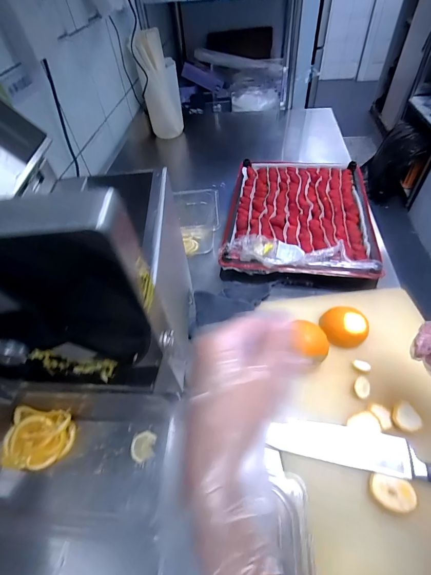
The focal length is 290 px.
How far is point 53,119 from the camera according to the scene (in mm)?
634

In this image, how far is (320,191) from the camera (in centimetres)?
77.6

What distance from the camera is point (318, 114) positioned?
1.201 m

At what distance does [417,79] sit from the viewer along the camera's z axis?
5.771 feet

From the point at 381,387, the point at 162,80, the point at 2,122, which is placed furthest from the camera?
the point at 162,80

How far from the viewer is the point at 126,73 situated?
948mm

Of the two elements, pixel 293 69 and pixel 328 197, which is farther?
pixel 293 69

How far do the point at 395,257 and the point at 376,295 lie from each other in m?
1.409

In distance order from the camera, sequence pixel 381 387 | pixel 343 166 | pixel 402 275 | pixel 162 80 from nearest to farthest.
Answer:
1. pixel 381 387
2. pixel 343 166
3. pixel 162 80
4. pixel 402 275

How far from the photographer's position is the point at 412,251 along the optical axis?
174.3 cm

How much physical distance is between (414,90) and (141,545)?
8.113ft

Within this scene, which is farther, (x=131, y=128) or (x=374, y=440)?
(x=131, y=128)

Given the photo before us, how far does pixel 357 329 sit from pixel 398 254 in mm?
1537

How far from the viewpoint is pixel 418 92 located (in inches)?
71.07

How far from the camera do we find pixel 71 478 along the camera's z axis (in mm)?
443

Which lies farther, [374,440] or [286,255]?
[286,255]

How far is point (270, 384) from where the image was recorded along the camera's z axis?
0.614 feet

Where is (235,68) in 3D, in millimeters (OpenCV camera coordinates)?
(101, -1120, 1496)

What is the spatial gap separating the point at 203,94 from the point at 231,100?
7.30 inches

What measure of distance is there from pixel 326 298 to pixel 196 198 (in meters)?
0.397

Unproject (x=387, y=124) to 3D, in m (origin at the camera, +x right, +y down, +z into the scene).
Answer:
(1.351, -1.278, 2.293)

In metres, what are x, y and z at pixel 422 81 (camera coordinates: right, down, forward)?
(1.226, -1.220, 1.736)

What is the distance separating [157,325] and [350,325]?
0.392m
